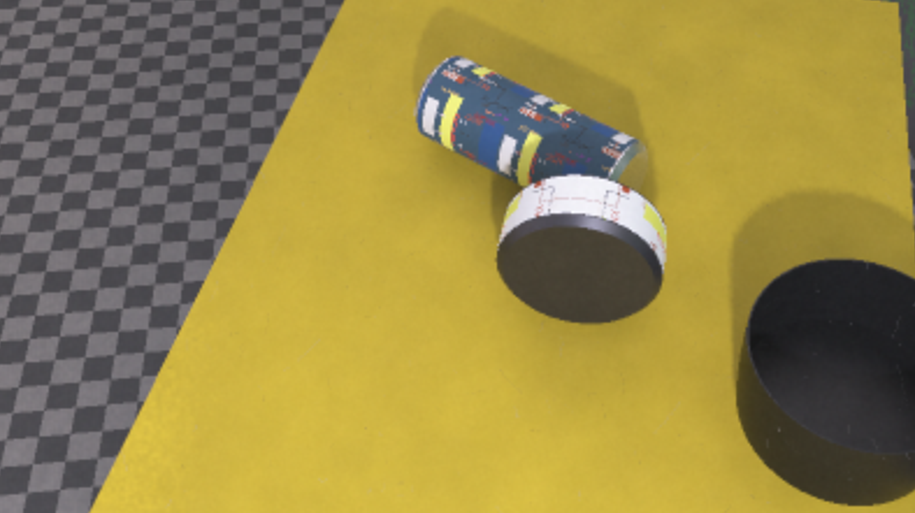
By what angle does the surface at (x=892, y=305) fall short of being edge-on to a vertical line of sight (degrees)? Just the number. 2
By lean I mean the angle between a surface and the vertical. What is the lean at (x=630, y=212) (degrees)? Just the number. 58
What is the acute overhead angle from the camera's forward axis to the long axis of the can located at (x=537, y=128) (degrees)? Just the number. 52
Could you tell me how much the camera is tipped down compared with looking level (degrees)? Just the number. 51
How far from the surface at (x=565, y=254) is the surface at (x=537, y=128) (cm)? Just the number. 10
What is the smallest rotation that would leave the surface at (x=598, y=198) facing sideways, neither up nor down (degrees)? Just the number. 82
